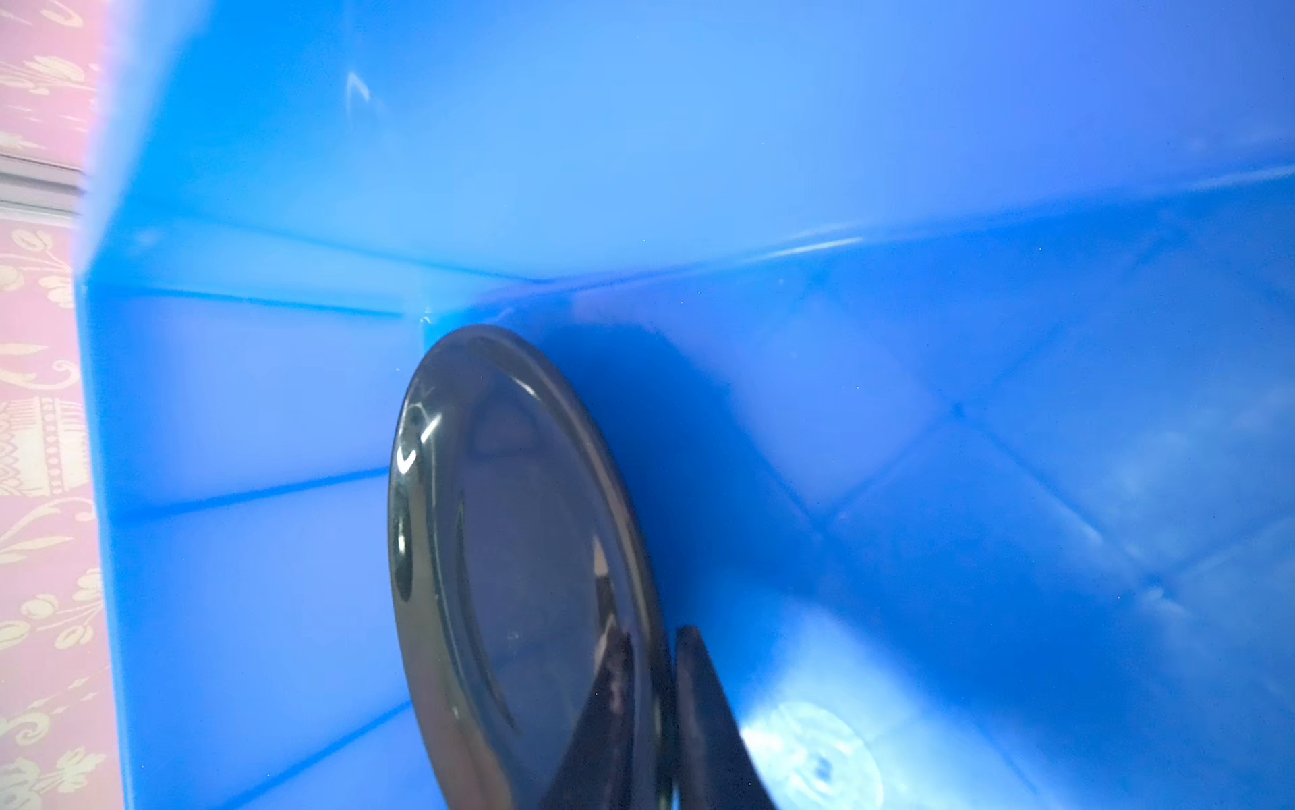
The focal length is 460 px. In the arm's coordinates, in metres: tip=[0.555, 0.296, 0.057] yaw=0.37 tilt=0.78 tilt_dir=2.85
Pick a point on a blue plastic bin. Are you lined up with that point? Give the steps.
Blue plastic bin: at (968, 375)
Spot straight below the gripper: (711, 604)
Offset right in the image ≈ 0.053 m
Offset up in the image ≈ 0.054 m
Image right, in the arm's axes = (cos(yaw), sin(yaw)) = (cos(0.37), sin(0.37)) = (0.932, 0.362)
Image up, in the arm's axes = (-sin(yaw), cos(yaw)) = (-0.362, 0.932)
Move = offset right * image right + offset up * image up = 0.053 * (0.932, 0.362) + 0.054 * (-0.362, 0.932) = (0.030, 0.070) m
Goal = tip + move = (0.555, 0.296) + (0.030, 0.070) = (0.585, 0.366) m
Distance to move = sqrt(0.030^2 + 0.070^2) = 0.076 m
Lined up (within 0.02 m)? 0.076 >= 0.02, so no
